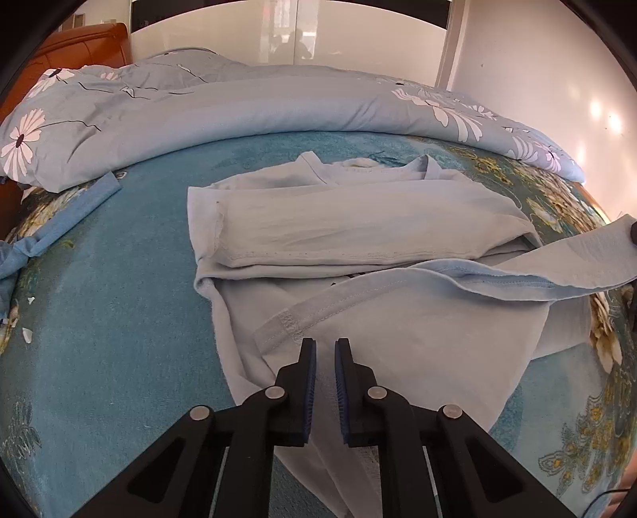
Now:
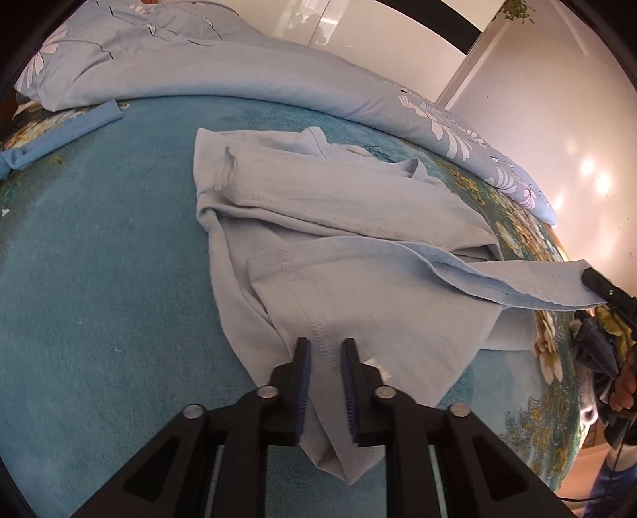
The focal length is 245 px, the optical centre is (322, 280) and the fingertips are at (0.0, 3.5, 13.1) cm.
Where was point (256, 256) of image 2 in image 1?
[259, 328]
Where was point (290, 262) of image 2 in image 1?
[296, 325]
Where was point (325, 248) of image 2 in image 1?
[330, 299]
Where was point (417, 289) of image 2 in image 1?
[446, 314]
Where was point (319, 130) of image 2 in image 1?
[312, 154]
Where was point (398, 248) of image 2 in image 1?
[413, 273]
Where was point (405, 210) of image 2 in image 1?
[423, 221]
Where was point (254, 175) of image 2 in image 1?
[247, 227]
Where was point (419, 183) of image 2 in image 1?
[434, 183]
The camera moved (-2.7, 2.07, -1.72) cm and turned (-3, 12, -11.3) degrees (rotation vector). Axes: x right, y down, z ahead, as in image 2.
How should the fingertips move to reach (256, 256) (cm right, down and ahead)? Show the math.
In image 1: (259, 328)
Lens distortion: small
Corrected for the turn = (259, 328) rotated by (3, -12, 11.3) degrees = (193, 299)
Disparity in x = 193 - 256 = -63 px
Pixels from centre = 193 - 322 = -129 px
Depth = (focal length * move right - pixels from centre * move ahead) / disparity = (245 * (-2.7) - (-129) * (-1.72)) / (-63) = (-661.5 - 221.88) / (-63) = -883.38 / (-63) = 14.0 cm
Right of the camera = (x - centre x) * depth / focal length = (256 - 322) * 14.0 / 245 = -3.8 cm
Down from the camera = (y - centre y) * depth / focal length = (256 - 280) * 14.0 / 245 = -1.4 cm
Offset = (right, down, depth) - fingertips = (-3.8, -1.4, 14.0) - (0.0, 3.5, 13.1) = (-3.8, -4.9, 0.9) cm
Would closing now pinch that exact spot? no
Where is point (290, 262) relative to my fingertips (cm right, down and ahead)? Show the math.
In image 1: (296, 325)
Lens distortion: small
Corrected for the turn = (296, 325) rotated by (3, -12, 11.3) degrees = (235, 302)
Disparity in x = 235 - 290 = -55 px
Pixels from centre = 235 - 322 = -87 px
Depth = (focal length * move right - pixels from centre * move ahead) / disparity = (245 * (-2.7) - (-87) * (-1.72)) / (-55) = (-661.5 - 149.64) / (-55) = -811.14 / (-55) = 14.7 cm
Right of the camera = (x - centre x) * depth / focal length = (290 - 322) * 14.7 / 245 = -1.9 cm
Down from the camera = (y - centre y) * depth / focal length = (262 - 280) * 14.7 / 245 = -1.1 cm
Offset = (right, down, depth) - fingertips = (-1.9, -1.1, 14.7) - (0.0, 3.5, 13.1) = (-1.9, -4.6, 1.6) cm
Would closing now pinch that exact spot? no
